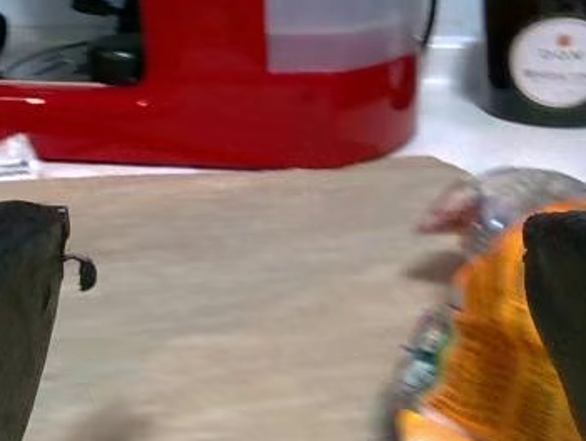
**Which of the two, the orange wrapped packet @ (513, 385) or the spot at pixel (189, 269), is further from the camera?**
spot at pixel (189, 269)

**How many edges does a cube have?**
12 edges

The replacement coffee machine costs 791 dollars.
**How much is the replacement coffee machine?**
791 dollars

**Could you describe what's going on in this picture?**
Two dark gripper fingers reach in from the left and right edges over a light wooden board on a white counter. A crinkly, bright orange item with clear wrapping sits at the right, next to one of the fingers. Behind the board are a glossy red appliance and a dark container with a round white label.

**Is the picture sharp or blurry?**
It is rather blurry, and the small lettering is hard to make out.

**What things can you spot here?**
Red appliance, wooden board, orange wrapped item, dark labelled container, white counter, gripper fingers

